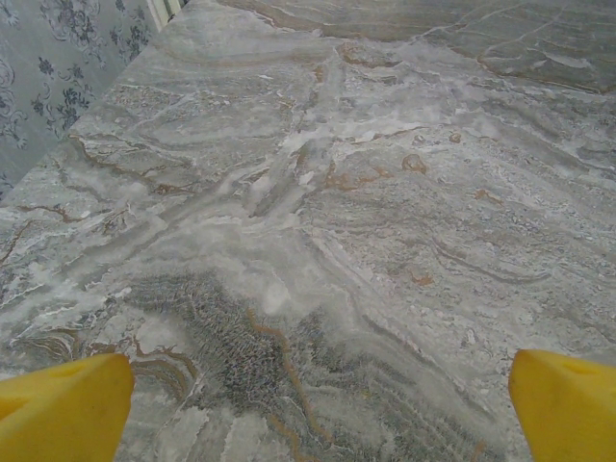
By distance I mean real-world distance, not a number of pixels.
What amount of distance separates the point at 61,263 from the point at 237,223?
3.61 inches

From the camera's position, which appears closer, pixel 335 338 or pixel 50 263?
pixel 335 338

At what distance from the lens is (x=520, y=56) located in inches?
10.72

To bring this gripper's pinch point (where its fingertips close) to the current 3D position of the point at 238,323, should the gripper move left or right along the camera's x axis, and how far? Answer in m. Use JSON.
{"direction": "left", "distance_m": 0.033}

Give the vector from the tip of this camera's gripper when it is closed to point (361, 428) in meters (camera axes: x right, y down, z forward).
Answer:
(0.016, 0.036, 0.041)

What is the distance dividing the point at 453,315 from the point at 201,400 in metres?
0.107

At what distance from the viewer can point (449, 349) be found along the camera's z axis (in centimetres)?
14.8

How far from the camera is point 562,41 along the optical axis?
0.280m

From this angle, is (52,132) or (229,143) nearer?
(229,143)

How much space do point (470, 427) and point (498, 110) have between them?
7.46 inches

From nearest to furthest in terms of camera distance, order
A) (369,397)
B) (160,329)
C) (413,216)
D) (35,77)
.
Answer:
1. (369,397)
2. (160,329)
3. (413,216)
4. (35,77)

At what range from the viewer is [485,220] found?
185mm

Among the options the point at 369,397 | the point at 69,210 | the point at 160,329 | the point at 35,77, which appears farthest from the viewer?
the point at 35,77

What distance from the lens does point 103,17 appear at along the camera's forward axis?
1.155 ft

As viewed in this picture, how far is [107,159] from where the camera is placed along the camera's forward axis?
0.238 meters

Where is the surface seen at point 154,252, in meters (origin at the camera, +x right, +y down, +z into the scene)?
(-0.080, 0.011, 0.190)

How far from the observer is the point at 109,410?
85mm

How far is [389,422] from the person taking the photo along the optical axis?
0.443 ft

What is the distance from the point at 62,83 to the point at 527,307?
0.377 metres

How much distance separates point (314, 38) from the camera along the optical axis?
0.312 meters

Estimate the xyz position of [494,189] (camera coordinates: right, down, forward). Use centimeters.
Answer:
(9.5, -2.2, 19.7)

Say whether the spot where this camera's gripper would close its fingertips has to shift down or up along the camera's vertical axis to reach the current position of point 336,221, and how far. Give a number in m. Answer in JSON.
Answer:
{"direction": "up", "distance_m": 0.040}

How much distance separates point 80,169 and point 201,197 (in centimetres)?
8.9

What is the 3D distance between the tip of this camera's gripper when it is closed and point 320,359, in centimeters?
6.0

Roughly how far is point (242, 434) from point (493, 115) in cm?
22.4

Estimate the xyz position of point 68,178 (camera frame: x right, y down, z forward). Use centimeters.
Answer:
(-15.0, -3.3, 23.0)

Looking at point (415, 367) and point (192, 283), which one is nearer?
point (415, 367)
